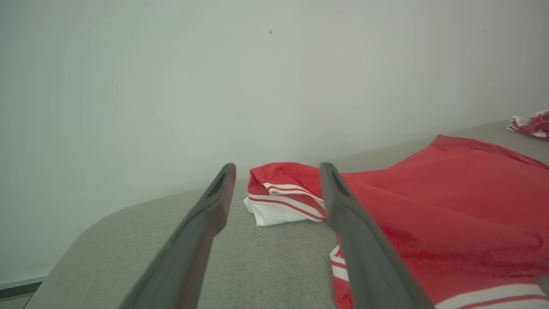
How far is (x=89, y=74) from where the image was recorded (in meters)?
0.402

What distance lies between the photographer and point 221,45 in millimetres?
430

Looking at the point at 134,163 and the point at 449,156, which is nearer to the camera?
the point at 449,156

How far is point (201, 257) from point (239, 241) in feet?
0.665

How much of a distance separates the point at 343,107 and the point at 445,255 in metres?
0.422

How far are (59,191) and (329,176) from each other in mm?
677

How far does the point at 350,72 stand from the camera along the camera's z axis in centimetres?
50.4

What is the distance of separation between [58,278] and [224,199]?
35.6cm

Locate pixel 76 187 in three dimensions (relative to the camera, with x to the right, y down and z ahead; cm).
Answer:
(-48.3, 5.9, 48.6)

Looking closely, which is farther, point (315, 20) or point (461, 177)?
point (315, 20)

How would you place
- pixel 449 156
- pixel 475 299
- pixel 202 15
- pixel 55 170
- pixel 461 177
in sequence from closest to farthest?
pixel 475 299 < pixel 461 177 < pixel 449 156 < pixel 202 15 < pixel 55 170

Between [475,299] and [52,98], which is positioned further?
[52,98]

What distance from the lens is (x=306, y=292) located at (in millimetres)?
198

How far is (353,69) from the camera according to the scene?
50.2cm

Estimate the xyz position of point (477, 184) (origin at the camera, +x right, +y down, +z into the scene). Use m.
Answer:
(0.272, 0.029, 0.265)

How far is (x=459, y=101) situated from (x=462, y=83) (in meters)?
0.055

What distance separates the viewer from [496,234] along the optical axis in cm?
18.3

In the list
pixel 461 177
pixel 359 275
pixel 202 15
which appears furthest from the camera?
pixel 202 15

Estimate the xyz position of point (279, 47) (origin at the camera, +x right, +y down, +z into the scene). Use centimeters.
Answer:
(1.2, -25.5, 45.2)

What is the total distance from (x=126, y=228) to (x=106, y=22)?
387mm

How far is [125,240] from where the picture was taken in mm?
298

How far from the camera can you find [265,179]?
0.245 meters

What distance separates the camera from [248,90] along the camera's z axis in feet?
1.567
